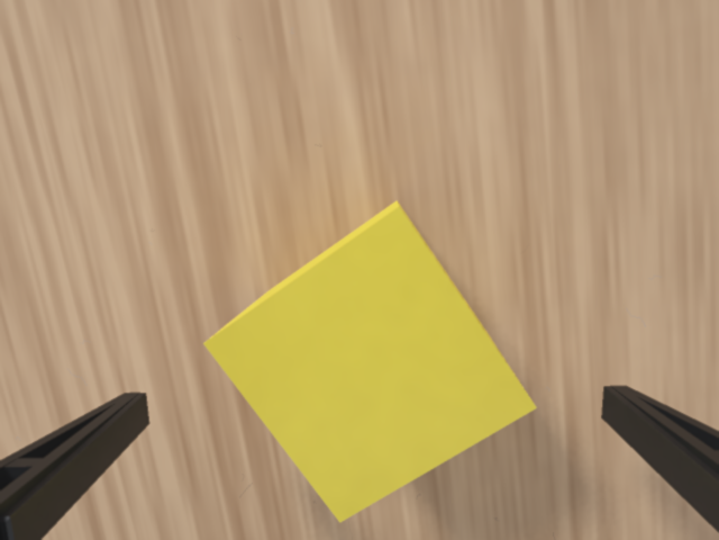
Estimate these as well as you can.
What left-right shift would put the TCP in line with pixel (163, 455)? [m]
0.067 metres left, approximately.
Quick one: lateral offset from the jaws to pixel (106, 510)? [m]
0.089 metres left.
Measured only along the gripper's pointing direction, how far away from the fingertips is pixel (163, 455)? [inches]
1.6 inches forward.
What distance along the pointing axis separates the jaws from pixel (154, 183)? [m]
Roughly 0.040 metres ahead of the tips.
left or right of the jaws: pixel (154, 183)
Confirmed: left.
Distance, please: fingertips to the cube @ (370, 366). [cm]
It's 1.7 centimetres.
